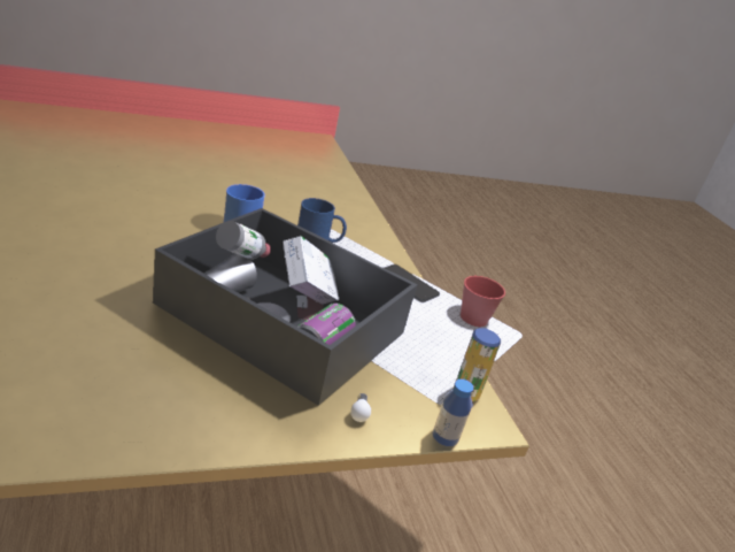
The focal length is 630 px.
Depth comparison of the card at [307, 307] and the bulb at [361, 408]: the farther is the card.
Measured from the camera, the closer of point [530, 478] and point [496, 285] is point [496, 285].
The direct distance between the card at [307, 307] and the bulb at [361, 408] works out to one foot.
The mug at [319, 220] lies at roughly five feet from the camera.
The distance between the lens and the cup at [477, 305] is four feet.
